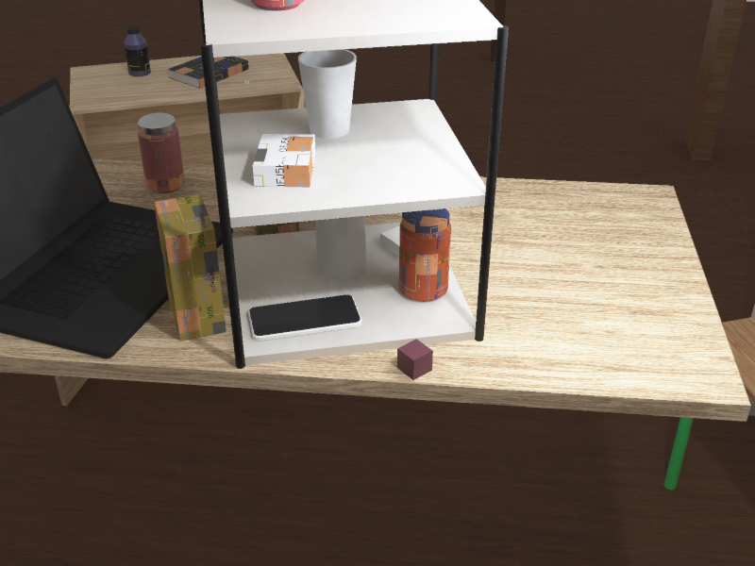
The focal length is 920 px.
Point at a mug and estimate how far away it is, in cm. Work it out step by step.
Position in the image: (341, 247)
Endpoints: (317, 248), (365, 247)
Span in the image = sqrt((365 - 317)^2 + (248 - 247)^2) = 48 px
Physical span: about 6.9 cm
Depth = focal length * physical span / span in the image = 920 * 6.9 / 48 = 132.2 cm
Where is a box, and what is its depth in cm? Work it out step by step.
Position in the image: (284, 160)
Endpoints: (254, 160), (313, 160)
Span in the image = 313 - 254 = 59 px
Physical span: about 7.3 cm
Depth = focal length * physical span / span in the image = 920 * 7.3 / 59 = 113.8 cm
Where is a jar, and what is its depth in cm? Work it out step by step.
Position in the image: (160, 153)
Endpoints: (142, 156), (180, 150)
Span in the image = sqrt((180 - 142)^2 + (156 - 150)^2) = 38 px
Physical span: about 6.4 cm
Depth = focal length * physical span / span in the image = 920 * 6.4 / 38 = 154.9 cm
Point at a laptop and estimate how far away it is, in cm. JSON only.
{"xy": [70, 237], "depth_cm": 143.6}
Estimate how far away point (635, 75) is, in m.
4.418
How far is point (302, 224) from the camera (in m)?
1.493
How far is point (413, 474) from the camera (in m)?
2.239
